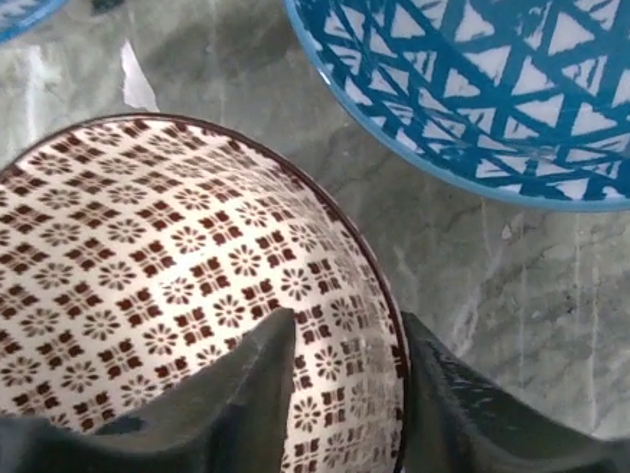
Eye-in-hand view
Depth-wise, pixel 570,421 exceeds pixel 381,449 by 3.6 cm.
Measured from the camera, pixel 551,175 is 10.4 cm away.
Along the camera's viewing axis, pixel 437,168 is 10.3 cm out.
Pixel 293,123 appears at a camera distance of 17.1 cm.
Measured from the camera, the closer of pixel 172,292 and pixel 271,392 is pixel 271,392.
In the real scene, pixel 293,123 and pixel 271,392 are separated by 8.5 cm, point to point.
